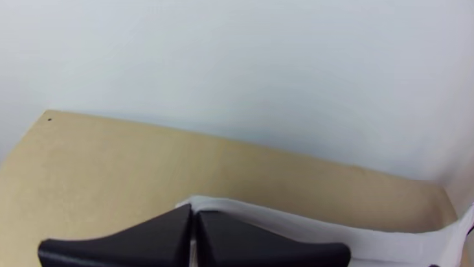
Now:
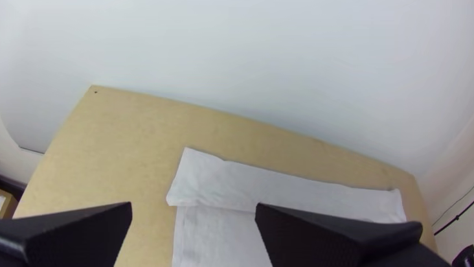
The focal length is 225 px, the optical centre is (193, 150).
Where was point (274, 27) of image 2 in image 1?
[306, 6]
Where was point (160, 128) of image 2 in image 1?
[136, 173]
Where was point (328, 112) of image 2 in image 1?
[370, 129]
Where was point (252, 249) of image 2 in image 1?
out of view
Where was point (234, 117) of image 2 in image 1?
[250, 147]
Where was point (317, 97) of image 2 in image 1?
[359, 110]
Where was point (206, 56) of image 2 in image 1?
[206, 53]
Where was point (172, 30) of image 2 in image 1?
[150, 16]
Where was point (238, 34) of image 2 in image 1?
[254, 17]
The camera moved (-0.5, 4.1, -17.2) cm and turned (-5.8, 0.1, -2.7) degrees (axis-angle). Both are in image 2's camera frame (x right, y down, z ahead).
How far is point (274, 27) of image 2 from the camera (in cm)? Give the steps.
Same point in image 1: (306, 6)
Lens distortion: too large to triangulate
Depth by eye ≈ 36.8 cm
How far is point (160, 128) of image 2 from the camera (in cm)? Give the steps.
Same point in image 1: (136, 173)
Lens distortion: small
Without the rotation = (136, 173) rotated by (5.8, -0.1, 2.7) degrees = (135, 147)
Disparity in x = 135 - 160 = -25 px
Pixels from centre = 135 - 193 = -58 px
Depth = (focal length × move right - pixels from centre × move ahead) / disparity = (225 × (-0.5) - (-58) × (-17.2)) / (-25) = (-112.5 - 997.6) / (-25) = -1110.1 / (-25) = 44.4 cm
